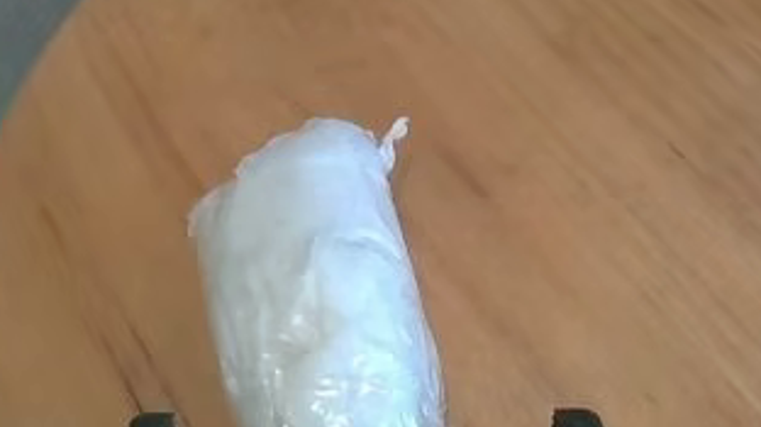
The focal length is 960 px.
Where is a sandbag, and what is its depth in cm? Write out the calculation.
Pixel: (328, 333)
Edges: (229, 404), (437, 361)
Size in the image = sqrt((437 - 229)**2 + (404 - 361)**2) = 212 px
Physical size ~ 4.2 cm
Distance from the camera = focal length * physical size / size in the image = 960 * 4.2 / 212 = 19.0 cm
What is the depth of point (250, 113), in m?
0.278
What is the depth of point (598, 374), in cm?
21.8
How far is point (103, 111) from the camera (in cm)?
28.8
